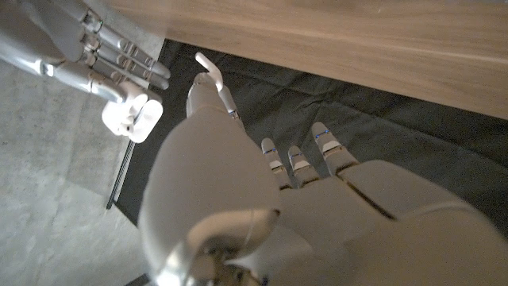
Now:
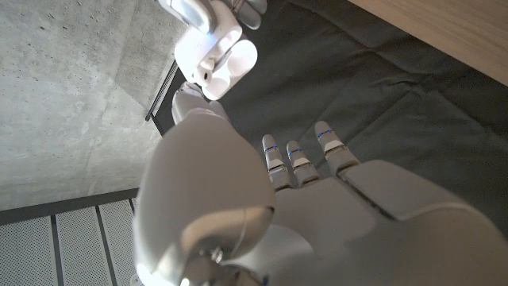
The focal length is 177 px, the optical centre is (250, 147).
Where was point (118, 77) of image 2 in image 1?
[70, 174]
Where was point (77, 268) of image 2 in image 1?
out of view
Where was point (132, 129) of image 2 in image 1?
[93, 225]
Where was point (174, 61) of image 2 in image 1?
[129, 141]
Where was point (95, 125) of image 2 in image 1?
[45, 236]
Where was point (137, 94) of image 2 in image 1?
[94, 184]
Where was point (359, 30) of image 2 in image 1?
[272, 77]
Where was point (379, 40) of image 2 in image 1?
[288, 80]
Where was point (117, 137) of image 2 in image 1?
[73, 241]
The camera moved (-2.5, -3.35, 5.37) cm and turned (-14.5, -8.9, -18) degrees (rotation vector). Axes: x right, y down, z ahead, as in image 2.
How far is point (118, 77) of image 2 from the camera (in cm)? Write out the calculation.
Same point in image 1: (70, 174)
Lens distortion: small, but non-square pixels can throw off triangulation
Depth by eye ≈ 80.9 cm
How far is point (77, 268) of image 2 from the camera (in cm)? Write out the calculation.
Same point in image 1: out of view, so can't triangulate
Depth by eye ≈ 94.4 cm
